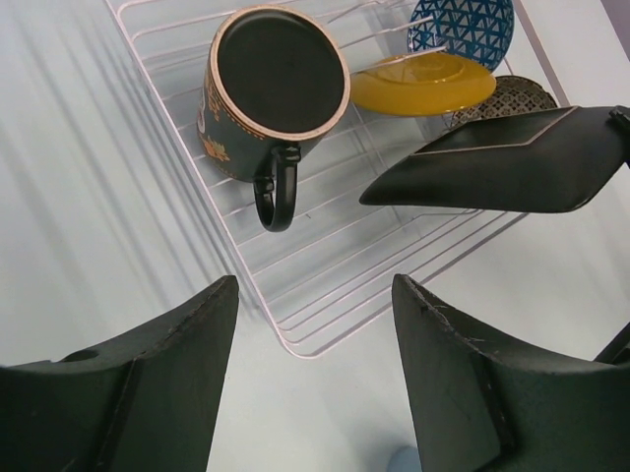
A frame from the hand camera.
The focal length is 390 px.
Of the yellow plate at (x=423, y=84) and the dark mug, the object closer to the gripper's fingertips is the dark mug.
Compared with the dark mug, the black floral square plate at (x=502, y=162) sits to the right in the photo.
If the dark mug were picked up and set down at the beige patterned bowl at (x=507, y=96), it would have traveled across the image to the right.
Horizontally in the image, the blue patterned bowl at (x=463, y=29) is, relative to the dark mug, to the right.
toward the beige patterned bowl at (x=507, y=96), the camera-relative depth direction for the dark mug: farther
